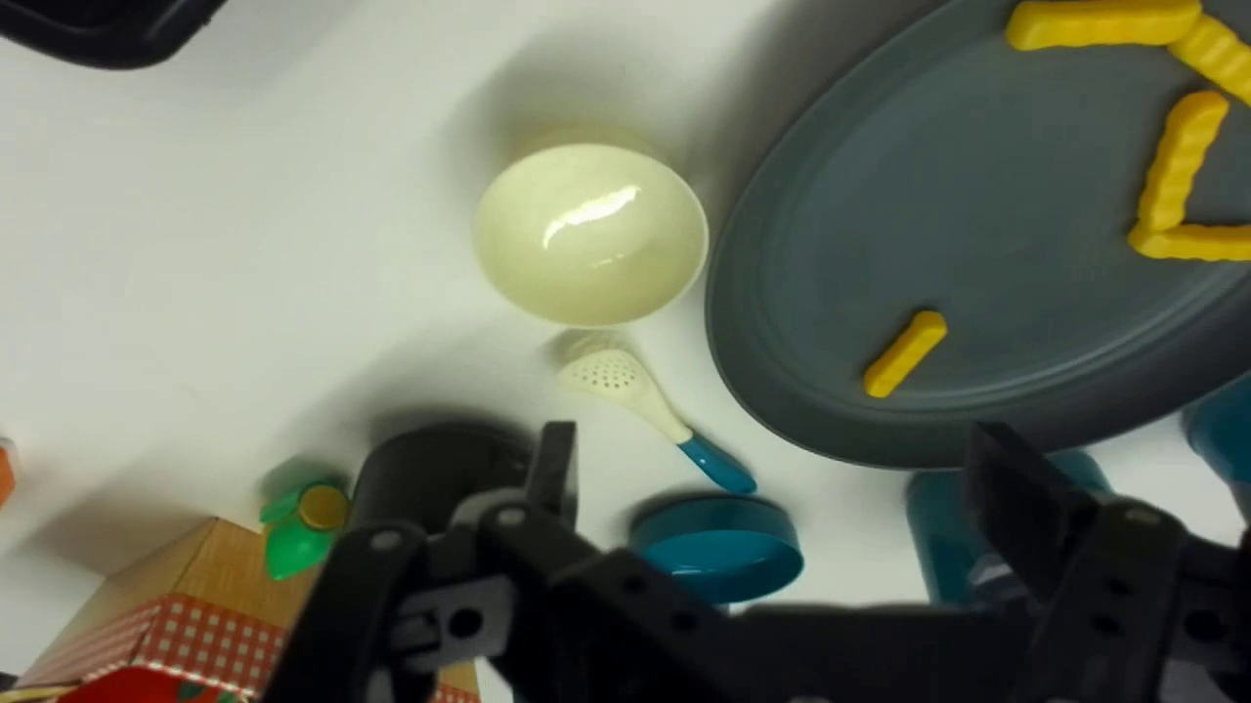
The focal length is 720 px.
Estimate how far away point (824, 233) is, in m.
0.291
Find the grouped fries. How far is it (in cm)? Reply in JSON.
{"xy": [1178, 161], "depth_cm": 26.2}
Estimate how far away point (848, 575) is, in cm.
52.2
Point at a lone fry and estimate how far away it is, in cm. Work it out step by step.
Position in the image: (906, 352)
Edges: (867, 395), (940, 313)
Size in the image = √((940 - 867)² + (395 - 313)²) = 110 px
Actual size ≈ 5.2 cm
Depth = focal length × actual size / size in the image = 720 × 5.2 / 110 = 34.0 cm
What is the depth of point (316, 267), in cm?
30.5
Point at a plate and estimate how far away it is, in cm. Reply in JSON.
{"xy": [977, 244], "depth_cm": 29.9}
